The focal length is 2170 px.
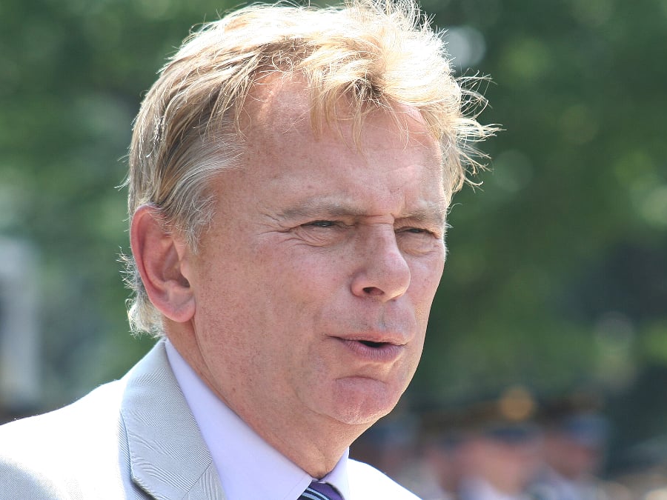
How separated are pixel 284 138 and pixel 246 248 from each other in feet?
0.73

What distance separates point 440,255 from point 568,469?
1596 cm

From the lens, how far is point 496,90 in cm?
1734

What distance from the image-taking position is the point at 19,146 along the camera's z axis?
805 inches

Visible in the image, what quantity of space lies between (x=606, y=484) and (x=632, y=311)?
5515 mm

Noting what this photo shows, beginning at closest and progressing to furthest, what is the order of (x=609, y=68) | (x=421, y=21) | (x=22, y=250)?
1. (x=421, y=21)
2. (x=609, y=68)
3. (x=22, y=250)

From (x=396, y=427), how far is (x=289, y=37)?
13717 millimetres

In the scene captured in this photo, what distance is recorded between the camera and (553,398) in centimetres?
2133

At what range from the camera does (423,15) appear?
5678mm

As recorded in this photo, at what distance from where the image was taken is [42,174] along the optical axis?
21.2 m

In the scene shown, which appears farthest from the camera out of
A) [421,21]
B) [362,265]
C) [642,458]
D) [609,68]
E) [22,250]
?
[642,458]

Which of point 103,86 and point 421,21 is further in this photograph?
point 103,86

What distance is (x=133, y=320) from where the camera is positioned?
196 inches

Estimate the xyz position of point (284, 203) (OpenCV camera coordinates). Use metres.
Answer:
(-0.09, -0.09, 4.09)

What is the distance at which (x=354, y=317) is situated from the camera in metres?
4.00

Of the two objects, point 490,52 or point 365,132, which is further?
point 490,52

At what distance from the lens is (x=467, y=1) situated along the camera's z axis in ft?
58.1

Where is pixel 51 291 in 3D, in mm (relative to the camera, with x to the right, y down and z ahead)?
(-7552, 1111, 58183)

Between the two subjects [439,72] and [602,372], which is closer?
[439,72]

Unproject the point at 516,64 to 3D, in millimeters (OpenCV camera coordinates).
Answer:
(1468, -1489, 17499)

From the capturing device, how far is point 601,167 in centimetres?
1830

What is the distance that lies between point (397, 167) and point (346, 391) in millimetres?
473

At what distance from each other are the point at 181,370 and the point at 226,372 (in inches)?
7.5
